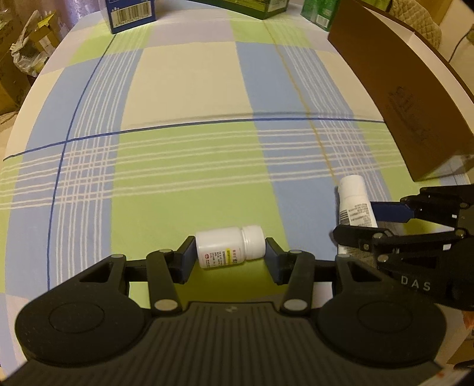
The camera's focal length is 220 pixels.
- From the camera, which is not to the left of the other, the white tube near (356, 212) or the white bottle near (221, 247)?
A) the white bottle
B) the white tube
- B
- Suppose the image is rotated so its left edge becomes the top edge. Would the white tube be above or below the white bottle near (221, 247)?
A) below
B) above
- A
